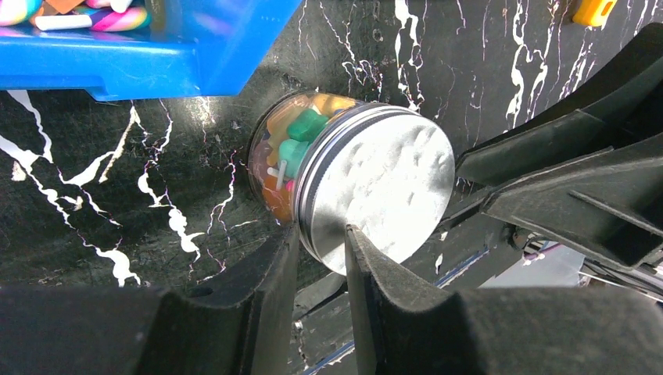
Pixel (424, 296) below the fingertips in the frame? Yes.
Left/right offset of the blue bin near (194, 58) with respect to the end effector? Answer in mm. 37mm left.
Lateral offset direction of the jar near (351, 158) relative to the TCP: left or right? Right.
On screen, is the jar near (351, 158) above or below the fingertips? Above.
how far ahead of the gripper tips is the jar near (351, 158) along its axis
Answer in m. Around 0.015m.
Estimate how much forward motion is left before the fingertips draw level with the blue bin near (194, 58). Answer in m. Around 0.014m.
